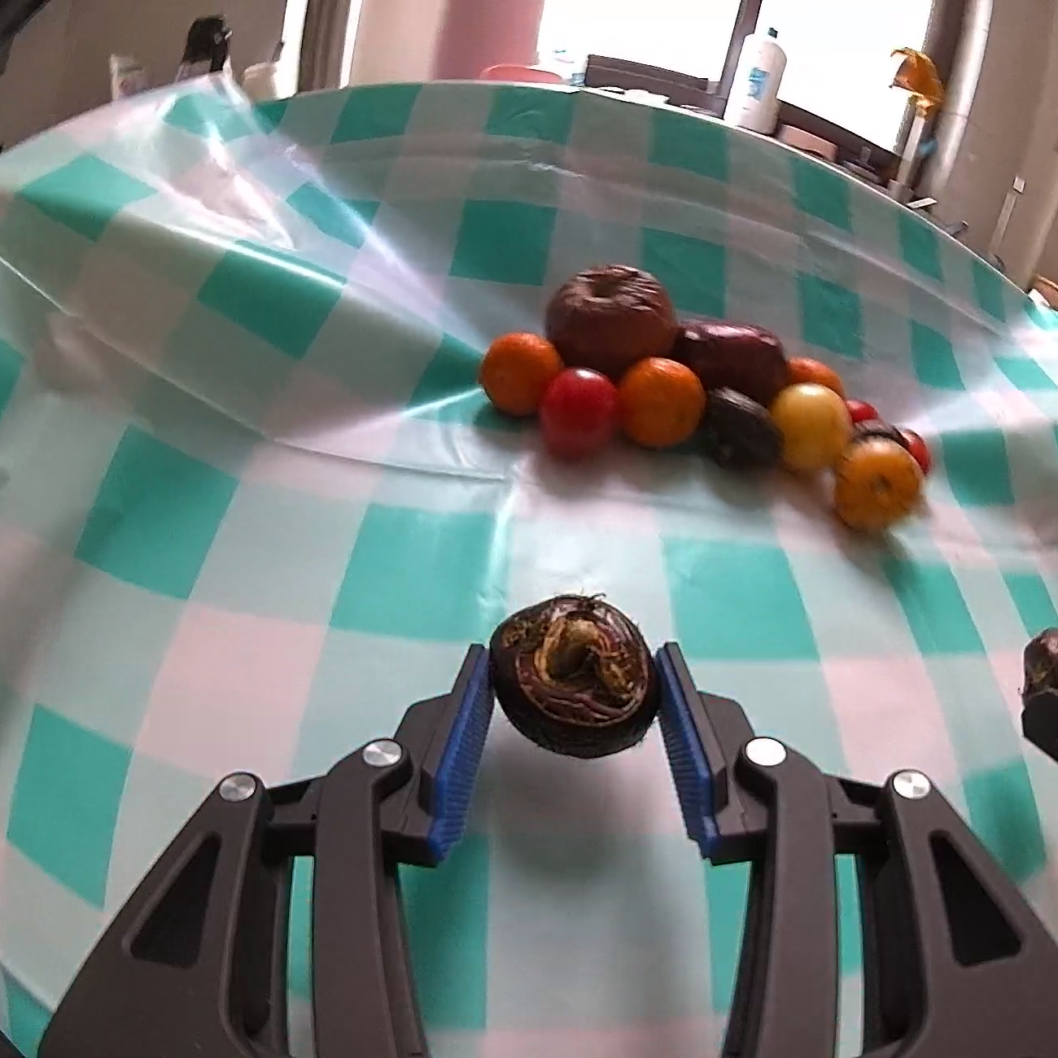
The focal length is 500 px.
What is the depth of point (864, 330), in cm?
29.9
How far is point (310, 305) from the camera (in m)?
0.177
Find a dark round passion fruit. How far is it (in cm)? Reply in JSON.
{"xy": [571, 666], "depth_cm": 10.7}
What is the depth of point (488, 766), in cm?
12.5
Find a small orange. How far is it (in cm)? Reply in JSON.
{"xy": [662, 395], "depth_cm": 21.2}
